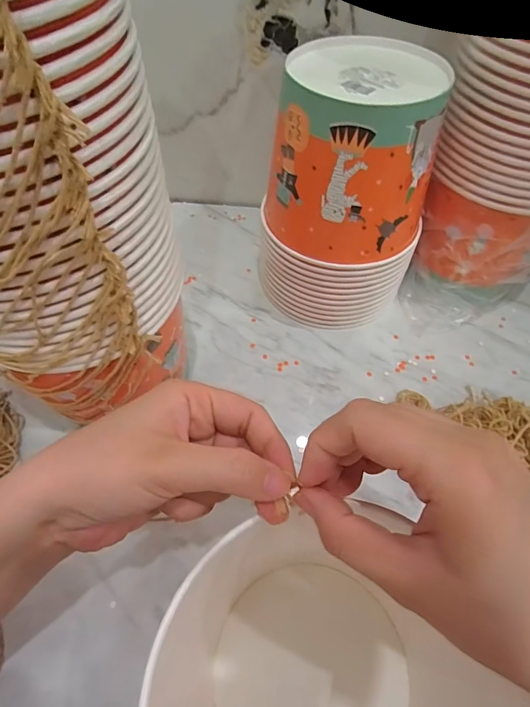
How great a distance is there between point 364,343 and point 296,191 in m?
0.177

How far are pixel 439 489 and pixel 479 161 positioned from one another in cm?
31.9

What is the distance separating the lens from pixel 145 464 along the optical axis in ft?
0.569

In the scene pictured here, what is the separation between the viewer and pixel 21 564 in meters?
0.191

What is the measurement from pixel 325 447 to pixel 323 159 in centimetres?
23.9

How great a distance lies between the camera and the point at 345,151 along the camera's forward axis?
1.007ft

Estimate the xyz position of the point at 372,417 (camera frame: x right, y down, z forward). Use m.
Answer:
(0.043, 0.026, 0.162)

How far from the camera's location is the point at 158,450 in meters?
0.176

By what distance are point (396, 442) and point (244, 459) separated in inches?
2.67

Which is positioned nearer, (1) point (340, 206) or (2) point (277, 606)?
(2) point (277, 606)

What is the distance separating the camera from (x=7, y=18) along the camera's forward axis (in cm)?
12.9

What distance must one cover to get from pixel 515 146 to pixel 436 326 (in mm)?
184

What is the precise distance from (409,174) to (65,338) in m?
0.283

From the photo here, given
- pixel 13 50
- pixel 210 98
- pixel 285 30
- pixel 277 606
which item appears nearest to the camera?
pixel 13 50

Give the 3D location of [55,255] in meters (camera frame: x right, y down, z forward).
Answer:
(-0.100, -0.046, 0.193)

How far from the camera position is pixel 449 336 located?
17.50 inches

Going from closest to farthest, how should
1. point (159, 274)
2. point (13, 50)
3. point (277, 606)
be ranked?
point (13, 50)
point (159, 274)
point (277, 606)

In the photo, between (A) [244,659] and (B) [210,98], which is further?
(B) [210,98]

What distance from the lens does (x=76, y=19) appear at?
0.496ft

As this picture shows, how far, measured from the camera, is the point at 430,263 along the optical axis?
1.434 feet

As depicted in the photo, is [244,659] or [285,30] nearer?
[244,659]

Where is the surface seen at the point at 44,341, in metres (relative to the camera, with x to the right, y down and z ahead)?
(-0.127, -0.007, 0.235)

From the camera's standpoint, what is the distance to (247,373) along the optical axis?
0.421 metres
